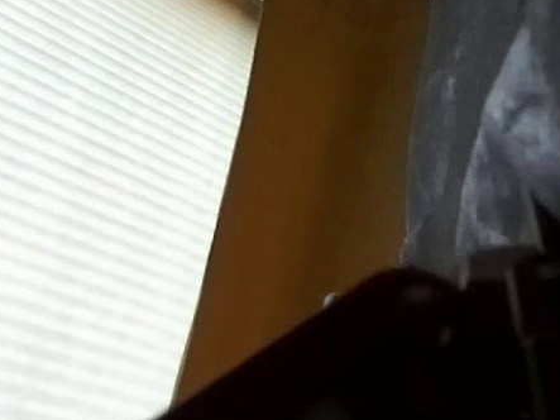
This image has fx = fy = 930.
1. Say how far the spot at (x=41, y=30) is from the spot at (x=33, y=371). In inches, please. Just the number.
17
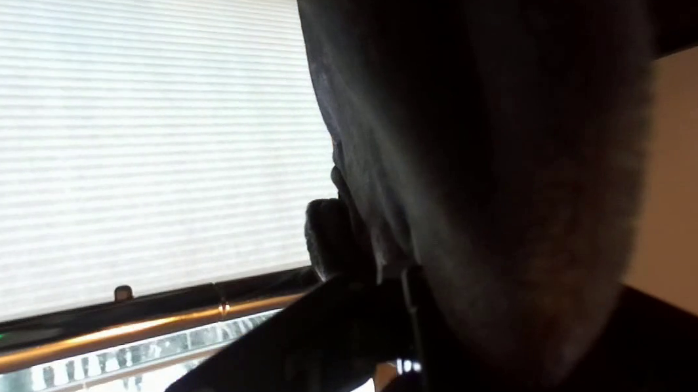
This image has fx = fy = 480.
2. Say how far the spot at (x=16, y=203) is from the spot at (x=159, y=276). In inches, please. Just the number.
13
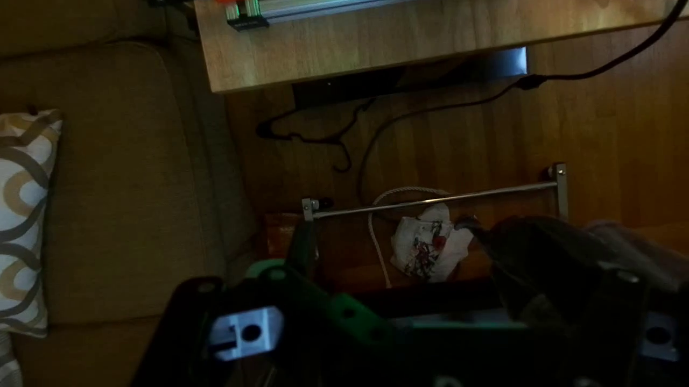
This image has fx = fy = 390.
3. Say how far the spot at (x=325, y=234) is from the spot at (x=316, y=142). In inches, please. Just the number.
12
